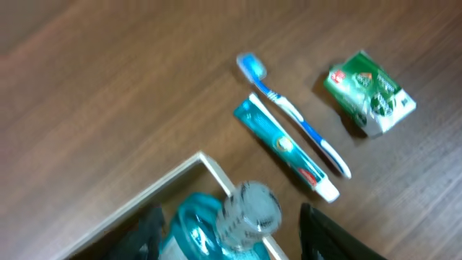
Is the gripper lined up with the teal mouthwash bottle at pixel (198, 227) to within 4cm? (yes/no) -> no
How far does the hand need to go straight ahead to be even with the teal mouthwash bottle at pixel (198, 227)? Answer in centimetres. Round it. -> 4cm
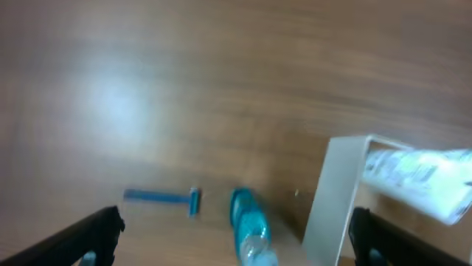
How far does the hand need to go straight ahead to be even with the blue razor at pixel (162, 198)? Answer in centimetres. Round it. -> 22cm
